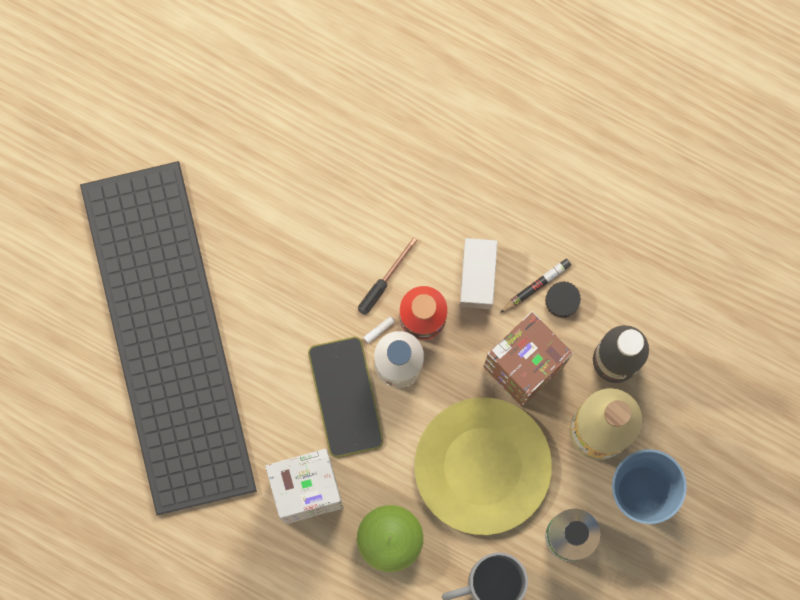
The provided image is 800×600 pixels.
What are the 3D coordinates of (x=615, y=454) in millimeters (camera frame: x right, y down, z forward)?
(267, 192, 3543)

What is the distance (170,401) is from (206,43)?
0.466 metres

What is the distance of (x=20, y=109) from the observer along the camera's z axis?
12.036 feet

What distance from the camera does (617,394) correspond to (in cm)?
342.4

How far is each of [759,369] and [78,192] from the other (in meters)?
0.898

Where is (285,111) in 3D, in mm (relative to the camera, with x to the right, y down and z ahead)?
(-147, -242, 3669)

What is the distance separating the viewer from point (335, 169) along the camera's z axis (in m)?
3.661

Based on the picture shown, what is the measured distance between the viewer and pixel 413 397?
362.8cm

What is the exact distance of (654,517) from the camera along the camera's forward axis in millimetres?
3540

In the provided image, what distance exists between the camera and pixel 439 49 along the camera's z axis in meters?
3.678

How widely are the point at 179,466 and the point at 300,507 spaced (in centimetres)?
25.7

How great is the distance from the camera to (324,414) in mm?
3617

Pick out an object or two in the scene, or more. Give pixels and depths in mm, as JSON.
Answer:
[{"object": "bottle", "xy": [423, 312], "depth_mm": 3518}, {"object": "marker", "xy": [537, 284], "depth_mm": 3633}]

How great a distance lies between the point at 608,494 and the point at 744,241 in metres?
0.368

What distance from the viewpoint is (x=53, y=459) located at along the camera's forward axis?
11.872 feet
